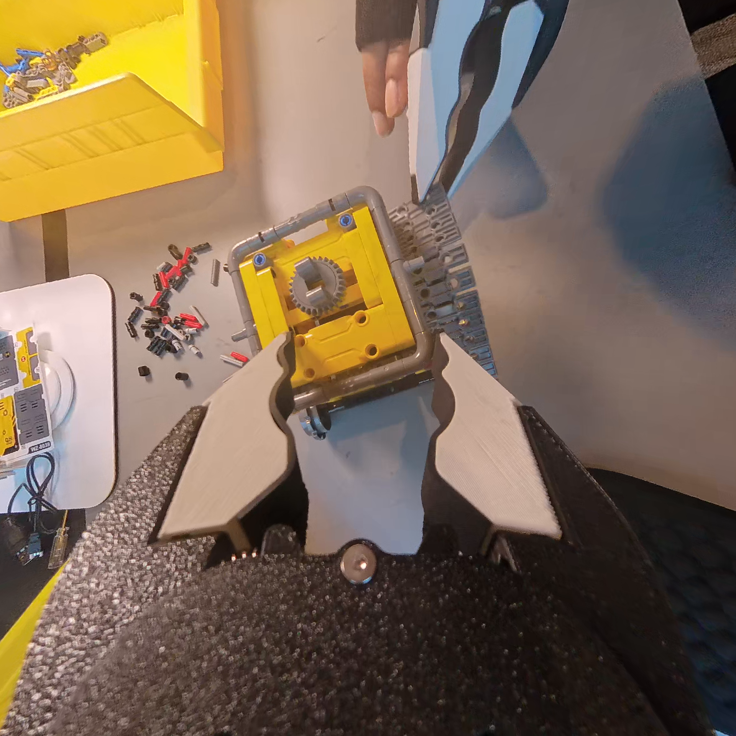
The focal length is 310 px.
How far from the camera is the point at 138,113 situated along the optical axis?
0.738 ft

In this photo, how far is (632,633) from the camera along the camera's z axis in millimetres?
48

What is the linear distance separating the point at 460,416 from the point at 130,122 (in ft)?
1.044

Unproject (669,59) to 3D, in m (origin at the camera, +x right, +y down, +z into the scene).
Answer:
(0.230, -0.236, 0.236)

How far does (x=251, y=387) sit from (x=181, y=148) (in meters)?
0.279

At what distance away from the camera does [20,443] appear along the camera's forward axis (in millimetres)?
296

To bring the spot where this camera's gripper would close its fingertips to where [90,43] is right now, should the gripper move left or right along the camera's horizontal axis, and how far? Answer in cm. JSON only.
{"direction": "left", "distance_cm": 29.5}

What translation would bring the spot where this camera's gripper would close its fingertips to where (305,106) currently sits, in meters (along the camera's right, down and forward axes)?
(-0.058, -0.230, 0.137)

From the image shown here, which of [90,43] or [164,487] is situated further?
[90,43]

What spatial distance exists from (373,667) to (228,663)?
0.064 ft

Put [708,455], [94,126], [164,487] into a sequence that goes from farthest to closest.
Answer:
[94,126]
[708,455]
[164,487]

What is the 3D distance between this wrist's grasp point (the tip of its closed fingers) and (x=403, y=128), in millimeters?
230

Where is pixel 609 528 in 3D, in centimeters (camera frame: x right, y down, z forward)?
(4.8, 3.2, 6.2)

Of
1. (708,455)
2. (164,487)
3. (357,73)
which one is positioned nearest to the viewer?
(164,487)

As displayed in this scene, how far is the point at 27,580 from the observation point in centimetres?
29.5

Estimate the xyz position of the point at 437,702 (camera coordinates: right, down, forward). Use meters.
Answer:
(0.009, 0.042, 0.039)

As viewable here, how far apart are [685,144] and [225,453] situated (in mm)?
363

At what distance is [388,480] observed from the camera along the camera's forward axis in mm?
247

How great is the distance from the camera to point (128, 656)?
42mm

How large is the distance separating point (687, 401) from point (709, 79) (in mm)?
290

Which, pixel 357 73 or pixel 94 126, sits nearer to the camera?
pixel 94 126

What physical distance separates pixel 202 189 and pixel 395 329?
28.4cm

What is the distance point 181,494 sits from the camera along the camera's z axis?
0.067 metres

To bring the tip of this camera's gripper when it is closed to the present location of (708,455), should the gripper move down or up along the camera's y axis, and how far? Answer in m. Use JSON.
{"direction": "down", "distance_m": 0.074}

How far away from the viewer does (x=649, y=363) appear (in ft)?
0.727

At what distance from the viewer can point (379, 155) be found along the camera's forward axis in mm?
272

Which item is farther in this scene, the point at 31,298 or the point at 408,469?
the point at 31,298
